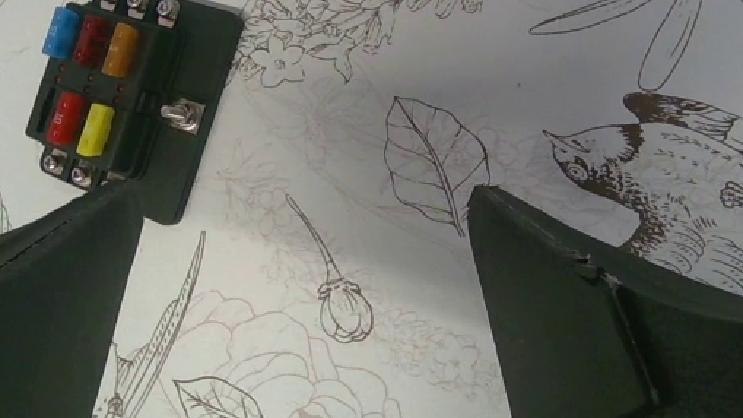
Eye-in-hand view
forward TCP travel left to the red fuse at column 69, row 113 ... 58 mm.
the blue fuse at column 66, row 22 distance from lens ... 216 mm.
